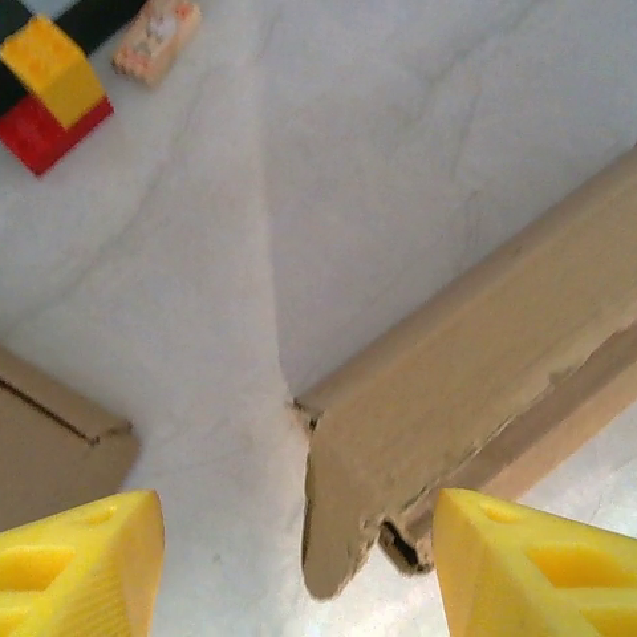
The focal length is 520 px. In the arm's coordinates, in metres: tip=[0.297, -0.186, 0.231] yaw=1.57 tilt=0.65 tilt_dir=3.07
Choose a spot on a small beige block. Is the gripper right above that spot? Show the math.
Small beige block: pixel (158, 33)
Spot straight below the gripper: (276, 451)
Error right in the image ≈ -0.072 m
Error up in the image ≈ 0.254 m
Image right, in the arm's axes = (cos(yaw), sin(yaw)) = (cos(1.57), sin(1.57)) = (0.001, 1.000)
Image up, in the arm's axes = (-sin(yaw), cos(yaw)) = (-1.000, 0.001)
Move = error right × image right + error up × image up = -0.072 × (0.001, 1.000) + 0.254 × (-1.000, 0.001) = (-0.254, -0.072) m
Goal = tip + move = (0.297, -0.186) + (-0.254, -0.072) = (0.043, -0.258) m
Length of the move = √((-0.254)² + (-0.072)²) = 0.264 m
Lined up (within 0.02 m)? 0.264 ≥ 0.02, so no
